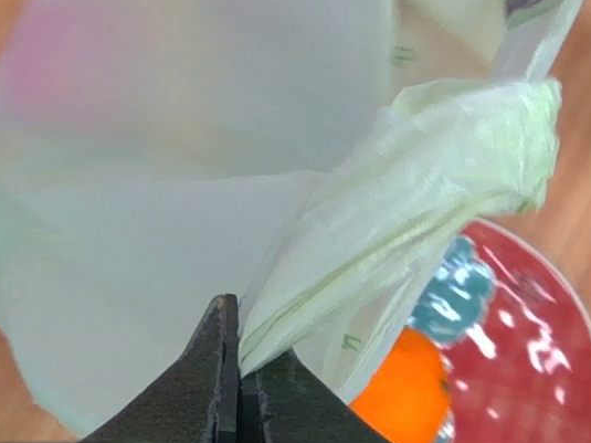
How far off is the spot at (570, 431) from whoever took this picture (centimeters)?
42.6 cm
how far away is the spot at (456, 341) from the camera in this shot
Use centimeters.
43.2 cm
Which is further off, the spot at (171, 400) or the spot at (467, 379)?
The spot at (467, 379)
